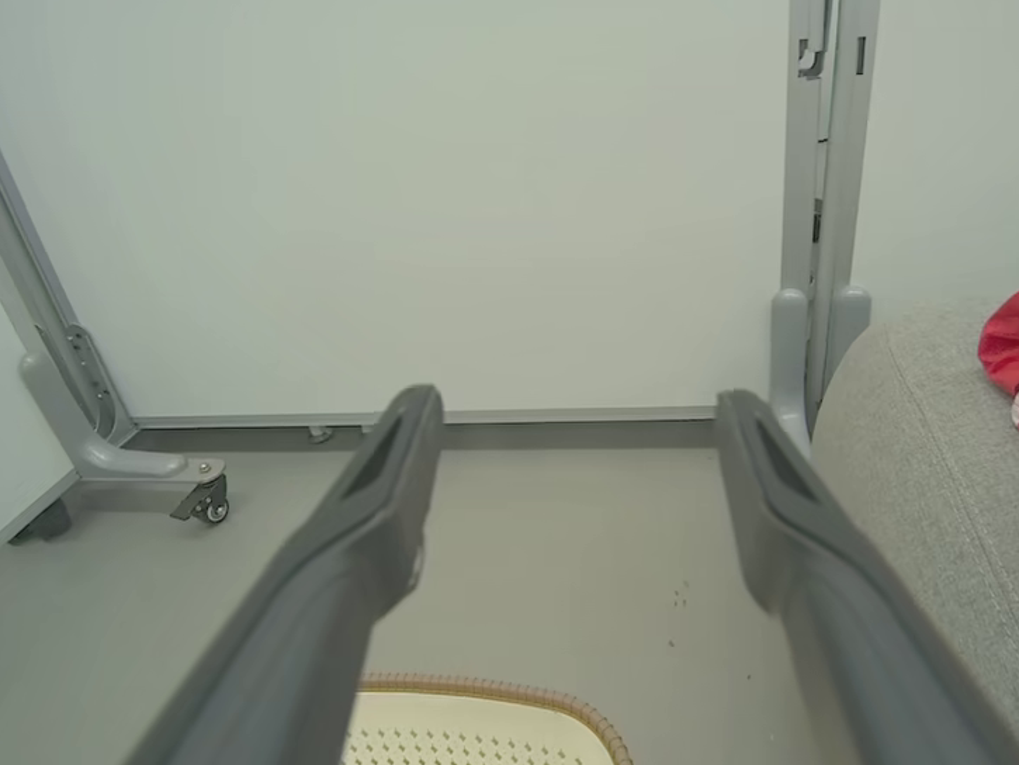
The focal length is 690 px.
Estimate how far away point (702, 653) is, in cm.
64.9
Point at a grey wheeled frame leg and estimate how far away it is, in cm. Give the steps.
Position in the image: (100, 460)
Edges: (33, 397), (226, 515)
Apparent size = sqrt((226 - 33)^2 + (515 - 397)^2) = 226 px
Real size ≈ 28.3 cm
Distance = focal length * real size / apparent size = 690 * 28.3 / 226 = 86.4 cm
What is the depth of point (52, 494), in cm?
88.5
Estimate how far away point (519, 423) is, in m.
1.027
